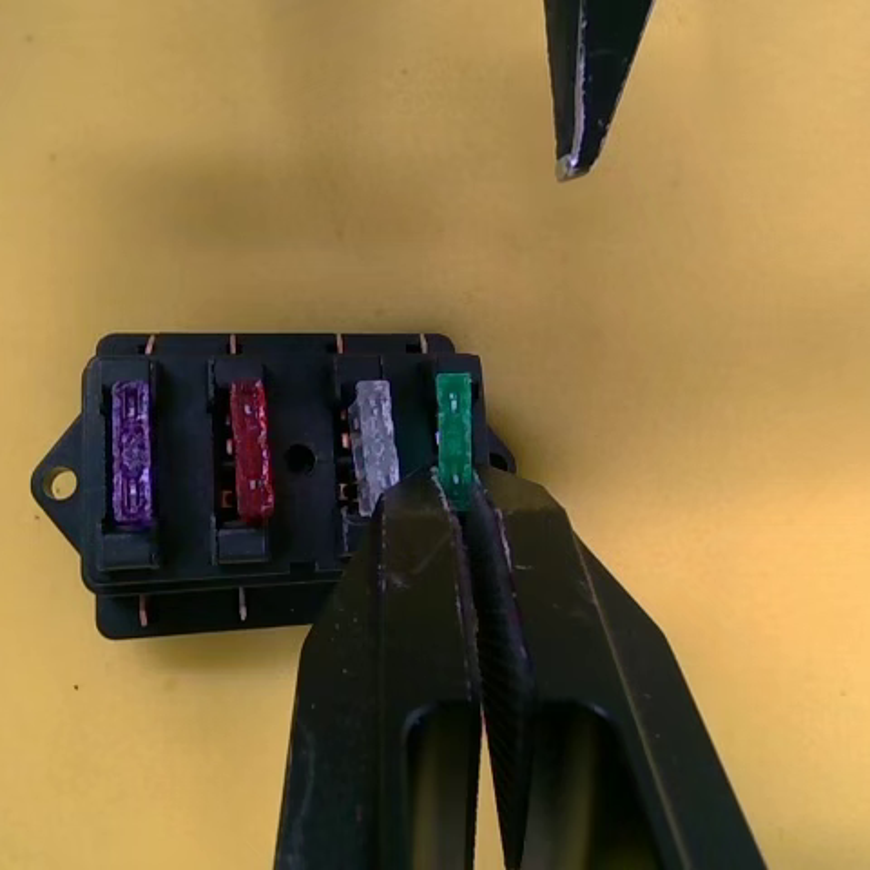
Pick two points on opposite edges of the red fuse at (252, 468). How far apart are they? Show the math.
True size ≈ 2.3 cm
Edge pixels: (245, 379), (257, 523)
Size in pixels = √((257 − 245)² + (523 − 379)²) = 144 px
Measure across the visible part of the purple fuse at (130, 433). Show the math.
True size ≈ 2.3 cm
Edge pixels: (129, 381), (132, 528)
Size in pixels = √((132 − 129)² + (528 − 381)²) = 147 px
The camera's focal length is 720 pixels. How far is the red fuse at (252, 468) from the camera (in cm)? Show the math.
Depth = focal length × true size ÷ size in pixels = 720 × 2.3 ÷ 144 = 11.5 cm
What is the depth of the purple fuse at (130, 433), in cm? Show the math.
Depth = focal length × true size ÷ size in pixels = 720 × 2.3 ÷ 147 = 11.3 cm
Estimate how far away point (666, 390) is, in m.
0.14
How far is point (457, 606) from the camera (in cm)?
6.5
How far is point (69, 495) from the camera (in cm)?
12.2
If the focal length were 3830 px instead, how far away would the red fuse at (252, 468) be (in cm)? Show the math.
Depth = focal length × true size ÷ size in pixels = 3830 × 2.3 ÷ 144 = 61.2 cm
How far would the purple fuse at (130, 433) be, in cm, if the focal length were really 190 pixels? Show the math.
Depth = focal length × true size ÷ size in pixels = 190 × 2.3 ÷ 147 = 3.0 cm
